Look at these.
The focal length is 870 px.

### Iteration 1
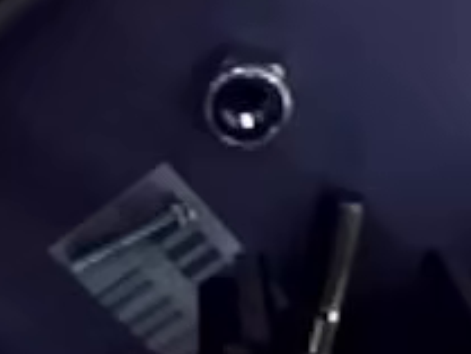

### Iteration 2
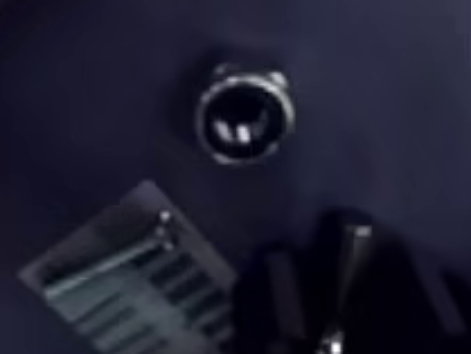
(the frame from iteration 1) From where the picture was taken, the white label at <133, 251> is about 7.9 in away.
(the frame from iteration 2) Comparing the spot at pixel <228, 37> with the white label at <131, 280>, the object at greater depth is the white label at <131, 280>.
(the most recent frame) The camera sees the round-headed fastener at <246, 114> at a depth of 6.1 in.
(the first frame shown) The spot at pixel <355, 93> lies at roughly 7.4 in from the camera.
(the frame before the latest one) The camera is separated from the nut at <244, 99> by 7.0 in.
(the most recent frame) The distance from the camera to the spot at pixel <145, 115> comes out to 6.4 in.
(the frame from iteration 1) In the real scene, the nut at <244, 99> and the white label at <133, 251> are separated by 1.8 in, point to point.
